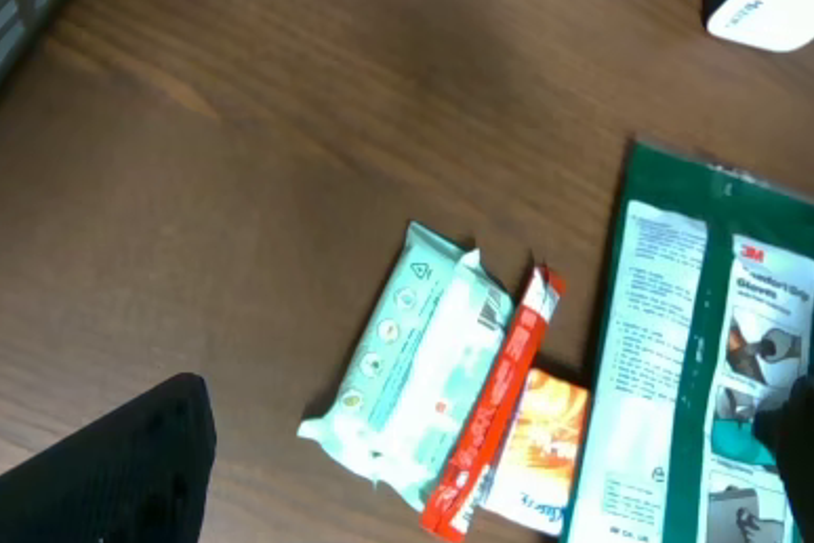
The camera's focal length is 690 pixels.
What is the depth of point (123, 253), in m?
0.335
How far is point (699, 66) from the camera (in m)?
0.499
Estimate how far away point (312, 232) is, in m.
0.371
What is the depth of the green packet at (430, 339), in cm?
35.5
